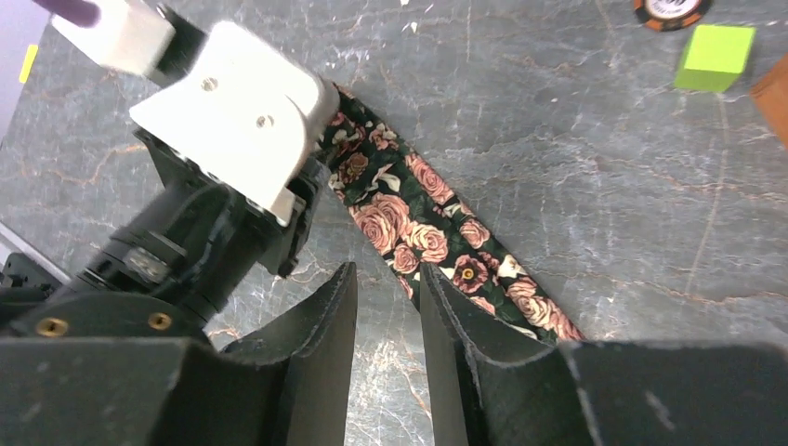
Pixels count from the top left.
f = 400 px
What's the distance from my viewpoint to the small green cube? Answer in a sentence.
The estimated depth of the small green cube from the camera is 0.207m.
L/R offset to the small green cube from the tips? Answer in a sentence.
Taken left-right from the claw, the small green cube is located 0.168m right.
